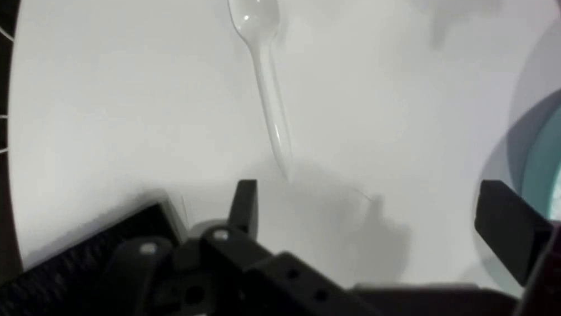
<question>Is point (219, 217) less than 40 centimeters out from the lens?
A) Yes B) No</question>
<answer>A</answer>
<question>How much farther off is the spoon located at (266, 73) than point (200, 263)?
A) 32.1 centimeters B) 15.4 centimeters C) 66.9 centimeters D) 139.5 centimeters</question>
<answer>B</answer>
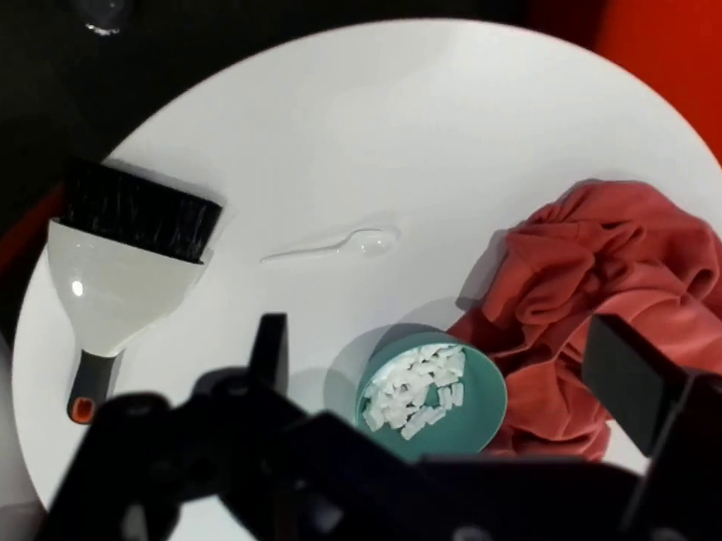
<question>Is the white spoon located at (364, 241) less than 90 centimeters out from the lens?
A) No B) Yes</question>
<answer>B</answer>
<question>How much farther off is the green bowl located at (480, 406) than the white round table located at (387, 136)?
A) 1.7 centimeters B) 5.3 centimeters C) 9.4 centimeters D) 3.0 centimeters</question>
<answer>C</answer>
